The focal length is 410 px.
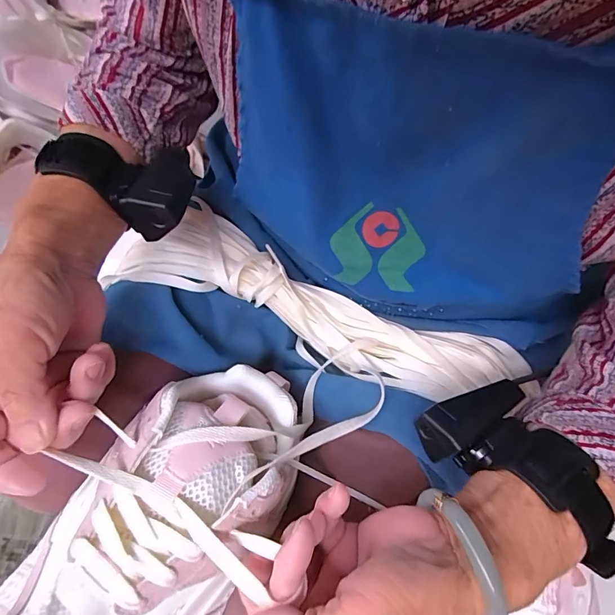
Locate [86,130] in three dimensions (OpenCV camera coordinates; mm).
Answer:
(-145, -116, 270)

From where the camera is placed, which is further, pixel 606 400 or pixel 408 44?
pixel 606 400

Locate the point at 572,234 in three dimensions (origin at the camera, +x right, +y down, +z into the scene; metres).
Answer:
(0.148, -0.041, 0.230)

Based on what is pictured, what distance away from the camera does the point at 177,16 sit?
26.6 centimetres

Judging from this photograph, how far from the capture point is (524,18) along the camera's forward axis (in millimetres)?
155

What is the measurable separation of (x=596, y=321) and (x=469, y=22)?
0.225 m

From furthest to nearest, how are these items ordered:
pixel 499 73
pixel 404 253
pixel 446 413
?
pixel 404 253 → pixel 446 413 → pixel 499 73

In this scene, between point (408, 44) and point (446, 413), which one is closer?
point (408, 44)

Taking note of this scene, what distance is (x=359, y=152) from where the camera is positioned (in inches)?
9.63

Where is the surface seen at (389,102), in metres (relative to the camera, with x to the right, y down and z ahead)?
(0.041, -0.102, 0.206)

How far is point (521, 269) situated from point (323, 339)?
153 mm

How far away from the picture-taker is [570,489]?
20.5 centimetres

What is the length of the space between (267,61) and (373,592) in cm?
26.3

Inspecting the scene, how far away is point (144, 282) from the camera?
1.029 ft

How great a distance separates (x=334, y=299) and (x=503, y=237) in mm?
137

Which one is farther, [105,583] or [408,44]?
[105,583]

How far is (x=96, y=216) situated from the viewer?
0.854ft

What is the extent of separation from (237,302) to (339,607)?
0.220m

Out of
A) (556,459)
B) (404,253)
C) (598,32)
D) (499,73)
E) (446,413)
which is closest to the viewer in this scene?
(598,32)

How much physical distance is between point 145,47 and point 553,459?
0.366 metres

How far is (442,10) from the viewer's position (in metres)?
0.165

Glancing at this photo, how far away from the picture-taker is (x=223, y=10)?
0.793 ft

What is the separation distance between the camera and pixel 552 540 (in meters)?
0.194
